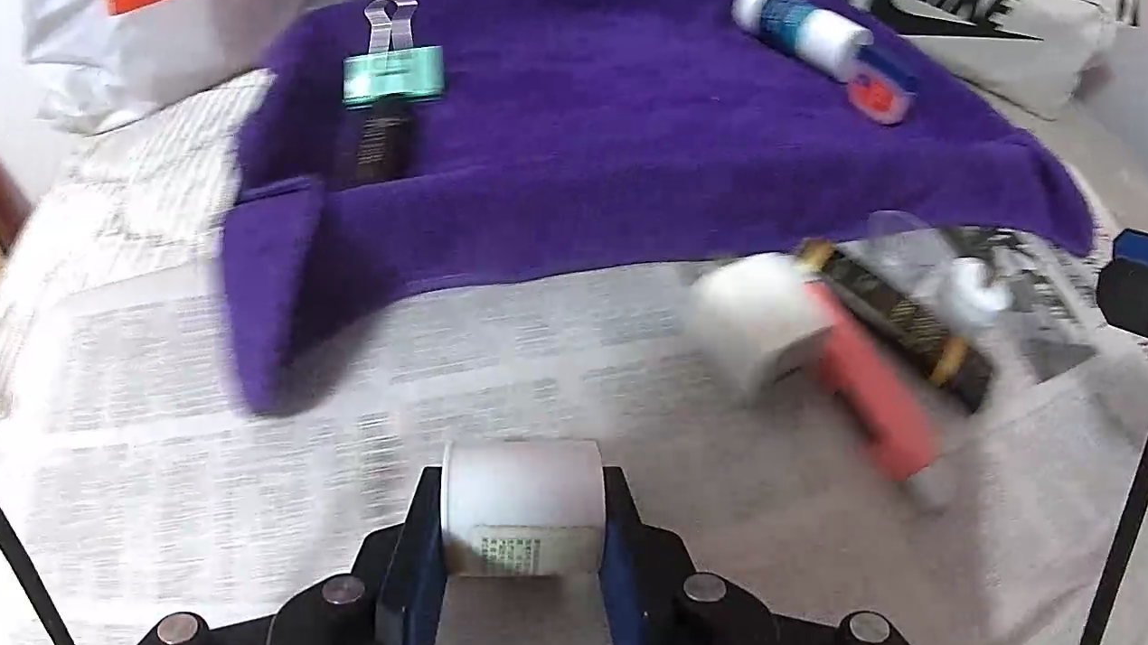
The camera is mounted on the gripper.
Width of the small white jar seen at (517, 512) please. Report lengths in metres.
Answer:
0.031
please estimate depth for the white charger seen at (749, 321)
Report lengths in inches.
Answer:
5.0
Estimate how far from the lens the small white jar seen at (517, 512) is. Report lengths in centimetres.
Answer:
10.0
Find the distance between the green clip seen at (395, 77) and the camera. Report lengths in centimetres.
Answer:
23.4
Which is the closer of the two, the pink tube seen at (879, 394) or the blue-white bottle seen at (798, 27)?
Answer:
pink tube
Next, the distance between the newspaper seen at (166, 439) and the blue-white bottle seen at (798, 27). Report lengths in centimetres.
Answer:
34.1
